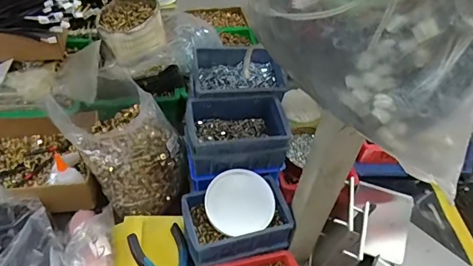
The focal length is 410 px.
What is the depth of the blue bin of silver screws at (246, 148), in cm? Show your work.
Endpoints: (185, 135), (291, 135)
Actual span ≈ 16.1 cm
Span in the image = 291 − 185 = 106 px
Distance = focal length × actual span / span in the image = 410 × 16.1 / 106 = 62.3 cm
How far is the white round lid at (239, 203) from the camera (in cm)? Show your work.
Endpoints: (204, 203), (275, 203)
Actual span ≈ 10.2 cm
Span in the image = 275 − 204 = 71 px
Distance = focal length × actual span / span in the image = 410 × 10.2 / 71 = 58.9 cm
